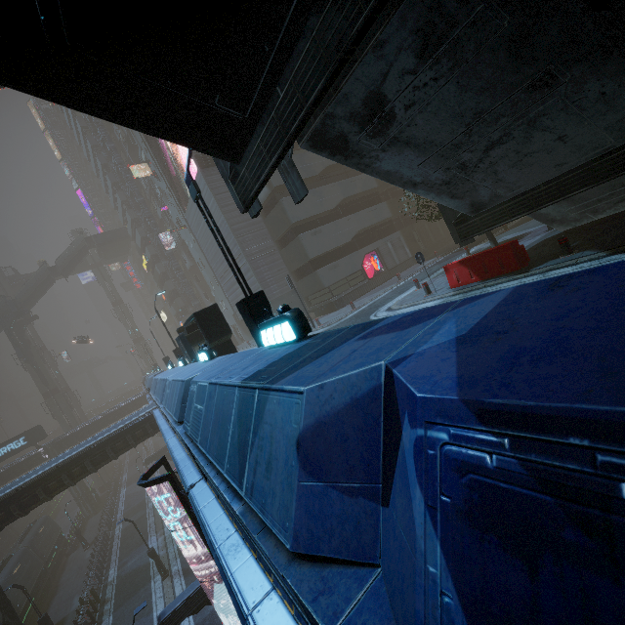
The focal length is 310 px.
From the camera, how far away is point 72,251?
51594 mm

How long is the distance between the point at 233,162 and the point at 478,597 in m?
6.49

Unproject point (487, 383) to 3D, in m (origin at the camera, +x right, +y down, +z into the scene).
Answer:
(0.60, 0.24, 1.06)

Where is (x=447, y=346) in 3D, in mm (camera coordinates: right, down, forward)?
(666, 166, 1539)

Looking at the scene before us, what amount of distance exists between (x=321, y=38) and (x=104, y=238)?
62.0 meters

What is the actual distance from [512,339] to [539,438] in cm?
54

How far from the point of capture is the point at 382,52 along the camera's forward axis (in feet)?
15.6

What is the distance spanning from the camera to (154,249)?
1890 inches

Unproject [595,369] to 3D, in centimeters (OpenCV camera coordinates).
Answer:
(79, 16, 87)

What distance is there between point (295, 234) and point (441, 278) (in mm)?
13409

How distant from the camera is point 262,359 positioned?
4.19 metres

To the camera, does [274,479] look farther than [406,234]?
No

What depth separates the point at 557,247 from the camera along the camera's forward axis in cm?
1033

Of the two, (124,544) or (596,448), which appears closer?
(596,448)

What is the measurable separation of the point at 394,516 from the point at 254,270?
25.4 m

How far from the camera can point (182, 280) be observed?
144 feet

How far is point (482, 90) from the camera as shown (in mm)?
5363

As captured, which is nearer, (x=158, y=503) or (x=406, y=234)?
(x=406, y=234)

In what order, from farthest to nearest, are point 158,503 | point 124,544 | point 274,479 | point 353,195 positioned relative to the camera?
1. point 158,503
2. point 124,544
3. point 353,195
4. point 274,479

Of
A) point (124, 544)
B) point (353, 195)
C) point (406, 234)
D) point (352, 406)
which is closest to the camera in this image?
point (352, 406)

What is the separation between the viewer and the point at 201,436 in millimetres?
4477

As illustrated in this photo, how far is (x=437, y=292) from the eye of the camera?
1279 cm

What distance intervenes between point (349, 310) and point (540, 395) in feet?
66.8
